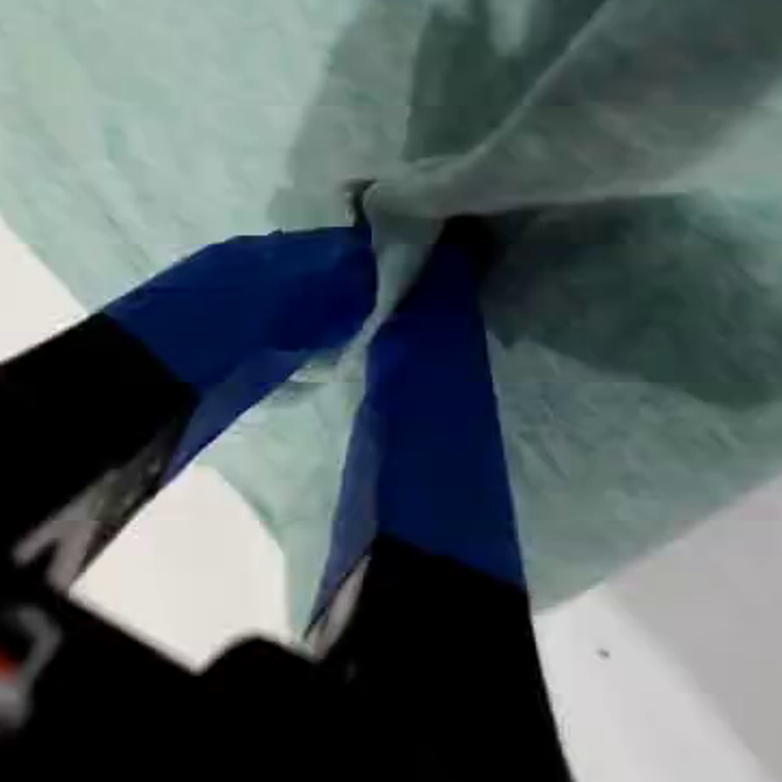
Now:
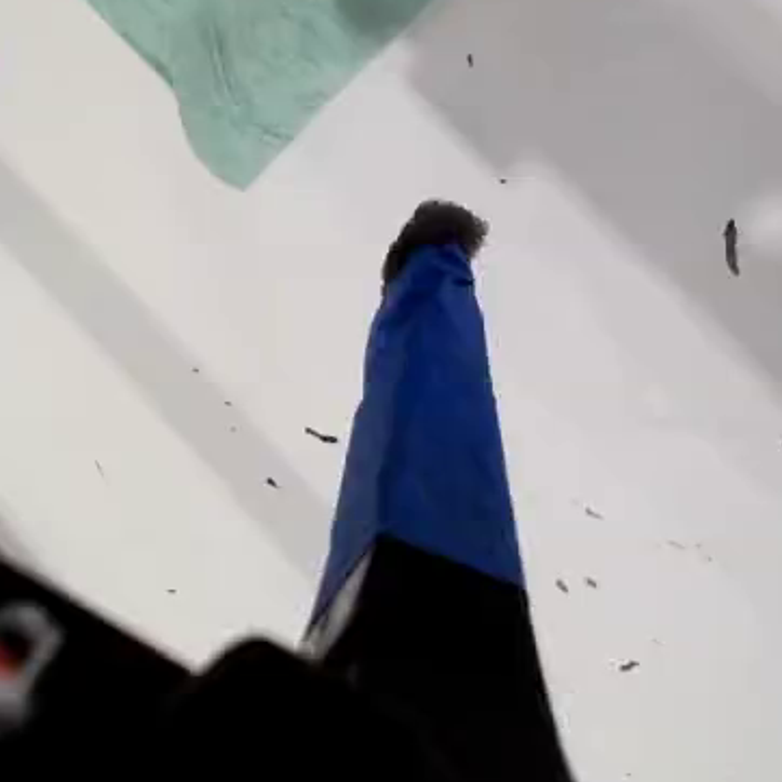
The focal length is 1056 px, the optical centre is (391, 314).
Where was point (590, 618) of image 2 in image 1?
out of view
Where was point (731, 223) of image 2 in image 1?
out of view
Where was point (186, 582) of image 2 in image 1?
out of view
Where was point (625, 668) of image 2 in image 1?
out of view
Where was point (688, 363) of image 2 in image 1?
out of view
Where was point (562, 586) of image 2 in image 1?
out of view
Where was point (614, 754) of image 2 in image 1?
out of view
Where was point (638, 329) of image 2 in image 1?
out of view
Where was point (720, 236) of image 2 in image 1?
out of view
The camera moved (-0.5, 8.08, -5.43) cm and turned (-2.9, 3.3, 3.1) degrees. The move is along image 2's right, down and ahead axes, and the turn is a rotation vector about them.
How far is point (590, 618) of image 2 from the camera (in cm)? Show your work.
Match in image 1: out of view, so can't triangulate
Depth ≈ 25.7 cm
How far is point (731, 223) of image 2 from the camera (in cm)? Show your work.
Match in image 1: out of view, so can't triangulate
Depth ≈ 19.4 cm
